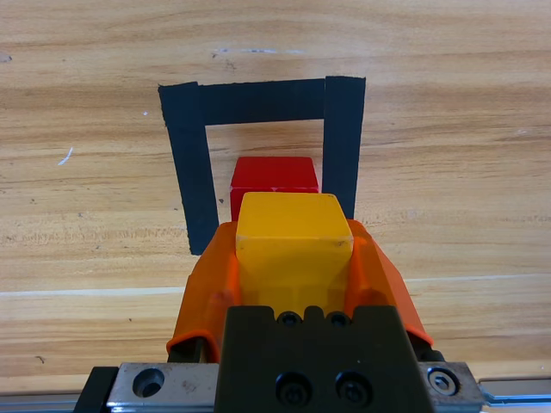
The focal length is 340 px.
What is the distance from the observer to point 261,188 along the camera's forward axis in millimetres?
151

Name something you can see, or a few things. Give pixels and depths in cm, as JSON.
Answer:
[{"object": "red cube", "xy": [274, 175], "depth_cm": 16.3}, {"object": "yellow cube", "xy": [294, 237], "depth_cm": 11.1}, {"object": "black tape square", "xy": [197, 189], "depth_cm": 19.4}]

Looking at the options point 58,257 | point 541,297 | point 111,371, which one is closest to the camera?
point 111,371

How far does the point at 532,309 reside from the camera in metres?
0.244

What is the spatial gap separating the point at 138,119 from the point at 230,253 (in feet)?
0.337

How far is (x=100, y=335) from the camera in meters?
0.254

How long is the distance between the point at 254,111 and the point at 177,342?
0.403 ft

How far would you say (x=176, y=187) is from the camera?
7.61 inches

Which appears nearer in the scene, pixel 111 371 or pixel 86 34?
pixel 111 371

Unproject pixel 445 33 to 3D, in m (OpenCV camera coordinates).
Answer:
(0.079, -0.084, 0.155)

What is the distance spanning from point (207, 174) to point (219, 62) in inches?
2.32

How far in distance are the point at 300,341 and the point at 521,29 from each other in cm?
17.6

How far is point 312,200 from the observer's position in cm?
13.1

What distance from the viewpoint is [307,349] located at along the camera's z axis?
0.228 feet

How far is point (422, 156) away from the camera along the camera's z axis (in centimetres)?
18.5

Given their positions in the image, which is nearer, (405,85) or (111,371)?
(111,371)

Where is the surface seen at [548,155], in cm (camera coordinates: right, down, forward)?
(15.1, -3.2, 18.5)

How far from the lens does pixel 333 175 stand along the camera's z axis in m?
0.190
